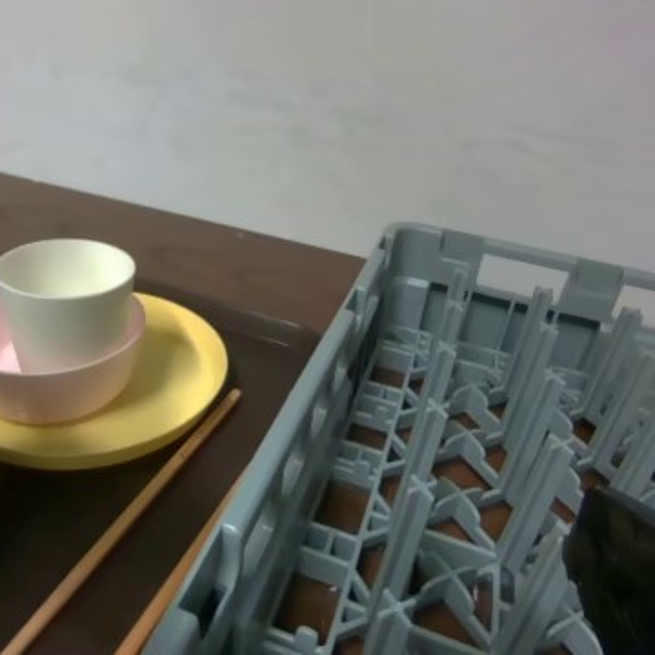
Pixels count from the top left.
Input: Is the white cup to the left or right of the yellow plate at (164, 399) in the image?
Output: Left.
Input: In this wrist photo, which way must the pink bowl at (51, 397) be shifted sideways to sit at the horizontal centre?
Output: Right.
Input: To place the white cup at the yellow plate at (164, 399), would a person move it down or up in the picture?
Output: Down.
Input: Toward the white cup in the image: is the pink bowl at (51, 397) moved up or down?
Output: Up.
